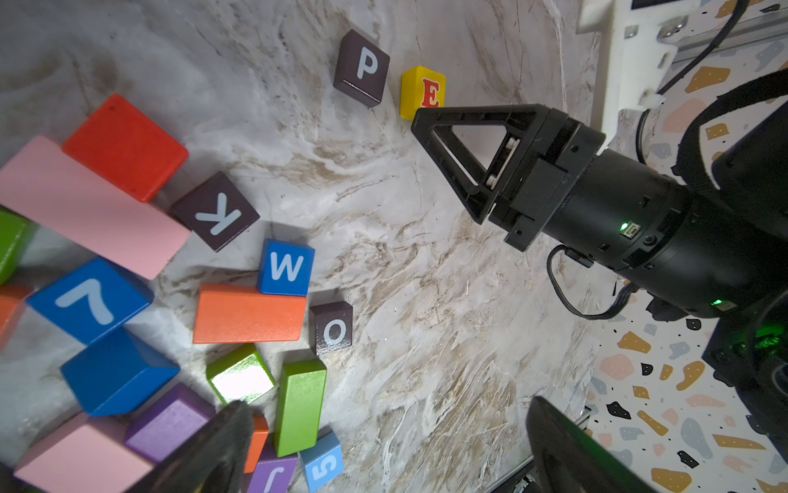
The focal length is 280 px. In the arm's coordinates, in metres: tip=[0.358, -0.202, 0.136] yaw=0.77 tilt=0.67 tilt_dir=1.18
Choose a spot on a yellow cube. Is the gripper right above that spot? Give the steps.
Yellow cube: at (422, 83)
Spot straight below the gripper: (292, 308)
Offset right in the image ~ 0.100 m
Offset up in the image ~ 0.140 m
Image right, in the arm's axes = (cos(yaw), sin(yaw)) = (cos(0.77), sin(0.77)) = (0.718, 0.696)
Image up, in the arm's axes = (-sin(yaw), cos(yaw)) = (-0.696, 0.718)
Move = offset right * image right + offset up * image up = 0.100 * (0.718, 0.696) + 0.140 * (-0.696, 0.718) = (-0.026, 0.170) m
Goal = tip + move = (0.358, -0.202) + (-0.026, 0.170) = (0.332, -0.032) m
Length of the move = sqrt((-0.026)**2 + 0.170**2) = 0.172 m
Lined up (within 0.02 m)? 0.172 >= 0.02, so no
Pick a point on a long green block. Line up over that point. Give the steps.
Long green block: at (302, 381)
Spot straight below the gripper: (292, 308)
Offset right in the image ~ 0.003 m
Offset up in the image ~ -0.052 m
Image right, in the arm's axes = (cos(yaw), sin(yaw)) = (cos(0.77), sin(0.77)) = (0.718, 0.696)
Image up, in the arm's axes = (-sin(yaw), cos(yaw)) = (-0.696, 0.718)
Move = offset right * image right + offset up * image up = 0.003 * (0.718, 0.696) + (-0.052) * (-0.696, 0.718) = (0.038, -0.035) m
Goal = tip + move = (0.358, -0.202) + (0.038, -0.035) = (0.396, -0.237) m
Length of the move = sqrt(0.038**2 + (-0.035)**2) = 0.052 m
Lined up before the move (within 0.02 m)? 0.052 >= 0.02, so no
